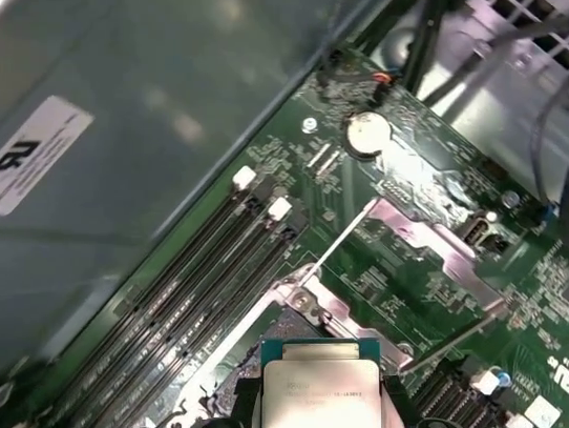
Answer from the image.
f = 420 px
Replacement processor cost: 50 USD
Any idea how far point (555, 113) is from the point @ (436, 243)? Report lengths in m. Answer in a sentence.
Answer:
The direct distance between point (555, 113) and the point @ (436, 243) works out to 0.10m.
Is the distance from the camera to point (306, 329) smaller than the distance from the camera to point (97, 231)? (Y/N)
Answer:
N
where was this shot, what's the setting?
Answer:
Inside a metal computer case
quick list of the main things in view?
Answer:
Green circuit board, CPU, metal socket frame, memory slots, coin cell battery, cables, metal case
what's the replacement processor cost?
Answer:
The replacement processor costs 50 USD.
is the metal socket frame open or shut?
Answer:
Open
